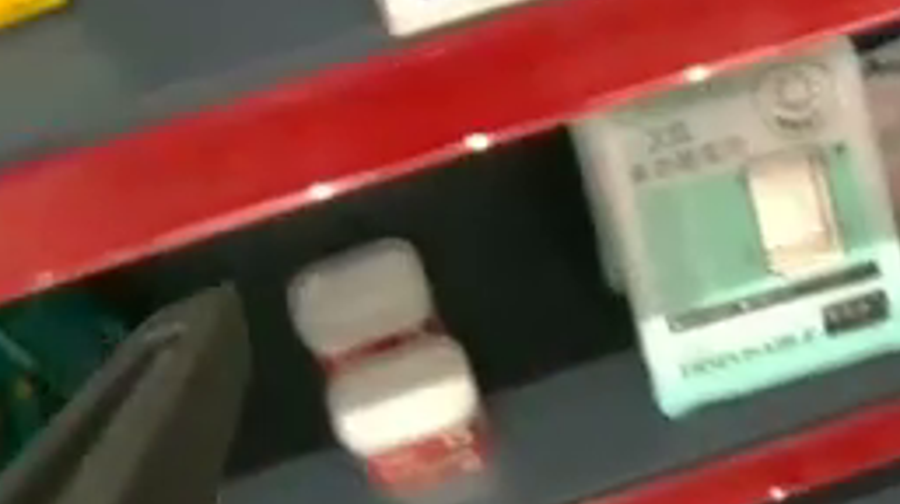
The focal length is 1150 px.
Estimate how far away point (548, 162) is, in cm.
80.0
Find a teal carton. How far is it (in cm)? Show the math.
Location: (758, 264)
Edges: (612, 269), (889, 193)
Apparent size = sqrt((889 - 612)**2 + (269 - 193)**2) = 287 px
Physical size ~ 17.9 cm
Distance = focal length * physical size / apparent size = 1150 * 17.9 / 287 = 71.7 cm
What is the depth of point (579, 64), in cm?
37.8
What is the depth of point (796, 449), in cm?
71.8
